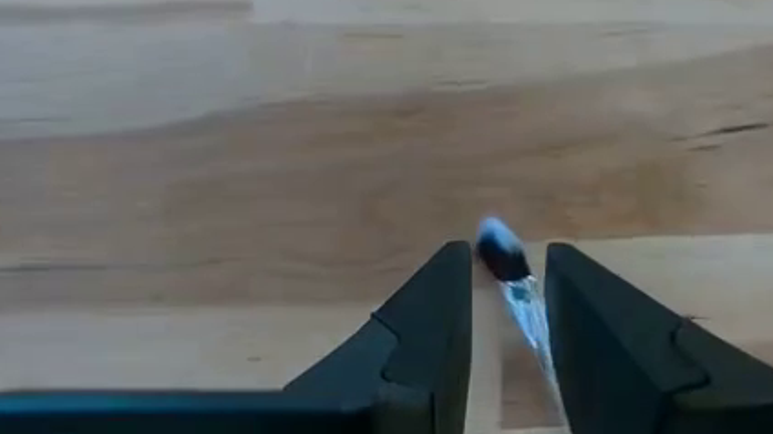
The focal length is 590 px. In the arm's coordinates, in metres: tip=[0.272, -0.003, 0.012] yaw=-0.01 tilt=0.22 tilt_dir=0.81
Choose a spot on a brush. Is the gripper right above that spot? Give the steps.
Brush: pixel (500, 248)
Spot straight below the gripper: (503, 255)
Gap right in the image ≈ -0.001 m
Gap up in the image ≈ 0.002 m
Image right, in the arm's axes = (cos(yaw), sin(yaw)) = (cos(-0.01), sin(-0.01)) = (1.000, -0.010)
Image up, in the arm's axes = (-sin(yaw), cos(yaw)) = (0.010, 1.000)
Move = gap right × image right + gap up × image up = -0.001 × (1.000, -0.010) + 0.002 × (0.010, 1.000) = (-0.001, 0.002) m
Target = tip + move = (0.272, -0.003) + (-0.001, 0.002) = (0.271, -0.001) m
Distance to move = √((-0.001)² + 0.002²) = 0.002 m
Lined up (within 0.02 m)? 0.002 < 0.02, so yes
